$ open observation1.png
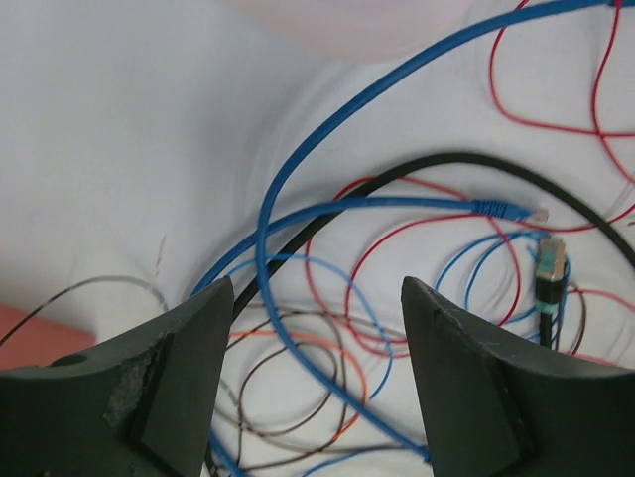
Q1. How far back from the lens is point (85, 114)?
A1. From the viewpoint of this photo, point (85, 114) is 20.3cm away.

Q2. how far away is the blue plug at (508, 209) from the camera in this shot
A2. The blue plug at (508, 209) sits 21.8cm from the camera.

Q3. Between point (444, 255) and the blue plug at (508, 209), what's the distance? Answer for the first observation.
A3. A straight line from point (444, 255) to the blue plug at (508, 209) would be 4.4cm long.

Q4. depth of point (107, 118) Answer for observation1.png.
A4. The distance from the camera to point (107, 118) is 20.4cm.

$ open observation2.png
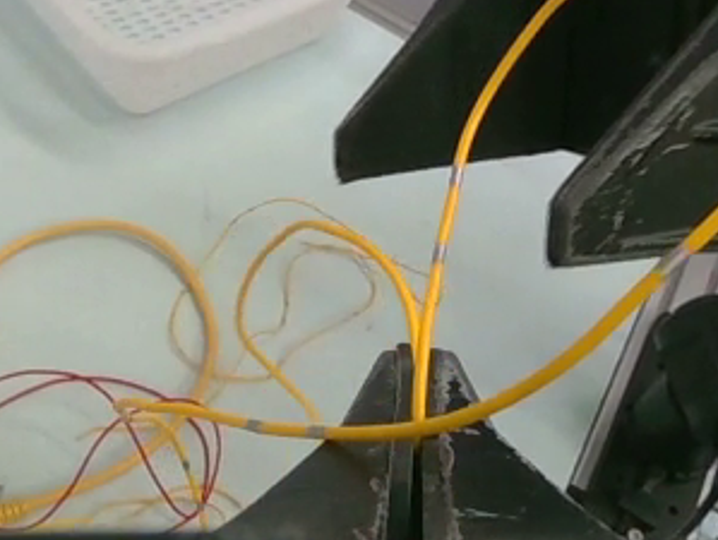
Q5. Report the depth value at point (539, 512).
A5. The distance from the camera to point (539, 512) is 8.4cm.

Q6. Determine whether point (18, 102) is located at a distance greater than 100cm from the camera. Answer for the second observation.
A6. no

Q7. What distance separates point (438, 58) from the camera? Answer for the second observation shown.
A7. The scene depth at point (438, 58) is 25.0cm.

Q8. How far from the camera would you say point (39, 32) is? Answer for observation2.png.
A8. The estimated depth of point (39, 32) from the camera is 70.6cm.

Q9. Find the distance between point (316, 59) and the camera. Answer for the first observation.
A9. The distance between the lens and point (316, 59) is 20.0cm.

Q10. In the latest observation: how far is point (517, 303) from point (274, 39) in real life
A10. The distance separating point (274, 39) and point (517, 303) is roughly 26.4cm.

